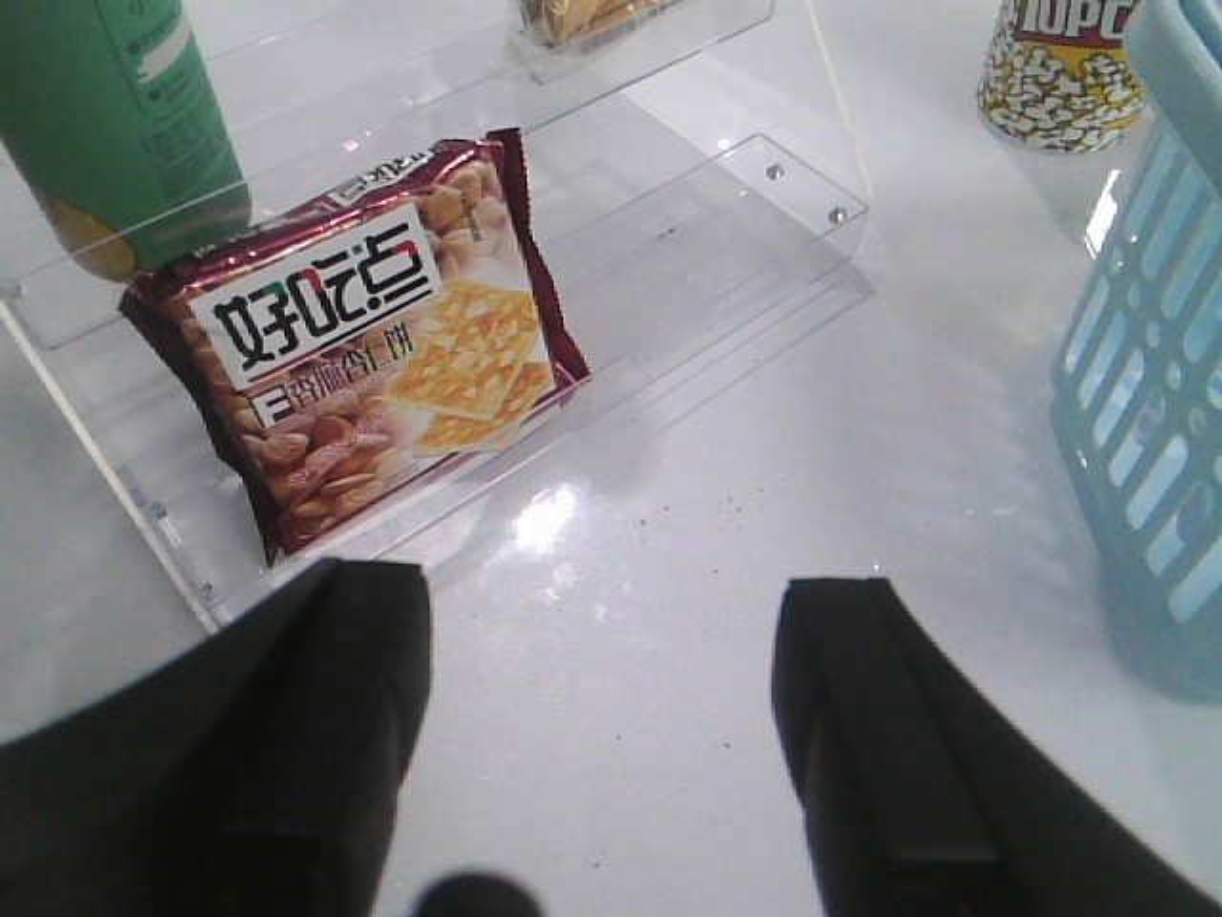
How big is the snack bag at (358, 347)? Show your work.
Physical span ≈ 13.5 cm
Endpoints: (205, 419), (541, 262)
Span in pixels = √((541 − 205)² + (419 − 262)²) = 371 px
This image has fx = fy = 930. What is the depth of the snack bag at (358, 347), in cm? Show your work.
Distance from the camera = focal length × physical span ÷ span in pixels = 930 × 13.5 ÷ 371 = 33.8 cm
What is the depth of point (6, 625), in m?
0.355
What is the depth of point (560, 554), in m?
0.376
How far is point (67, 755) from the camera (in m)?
0.072
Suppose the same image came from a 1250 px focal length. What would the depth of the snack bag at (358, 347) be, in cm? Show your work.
Distance from the camera = focal length × physical span ÷ span in pixels = 1250 × 13.5 ÷ 371 = 45.5 cm
